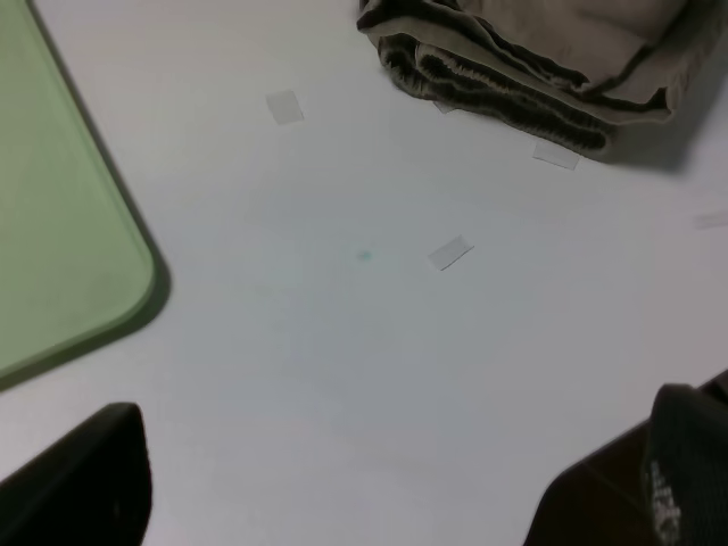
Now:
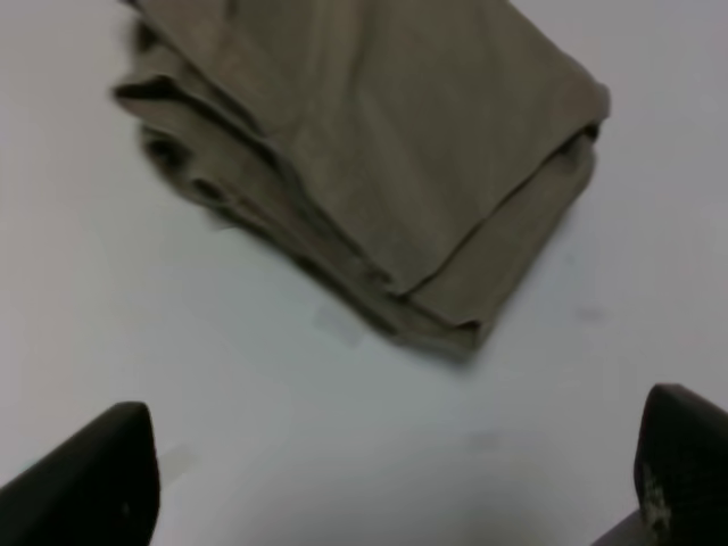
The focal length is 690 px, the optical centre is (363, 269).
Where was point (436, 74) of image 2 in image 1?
out of view
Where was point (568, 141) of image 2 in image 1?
out of view
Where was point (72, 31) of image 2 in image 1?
[322, 19]
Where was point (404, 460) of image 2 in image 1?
[634, 240]
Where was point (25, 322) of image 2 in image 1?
[329, 181]
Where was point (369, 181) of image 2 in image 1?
[550, 34]
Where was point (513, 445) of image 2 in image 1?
out of view
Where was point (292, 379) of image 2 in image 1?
[524, 195]
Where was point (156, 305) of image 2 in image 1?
[411, 162]
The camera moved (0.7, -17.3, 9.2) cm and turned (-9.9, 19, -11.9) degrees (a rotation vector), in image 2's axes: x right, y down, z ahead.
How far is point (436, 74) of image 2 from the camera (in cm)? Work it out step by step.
Same point in image 1: out of view, so can't triangulate
Estimated depth: about 40.7 cm
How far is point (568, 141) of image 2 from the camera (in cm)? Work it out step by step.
Same point in image 1: out of view, so can't triangulate
Estimated depth: about 42.0 cm
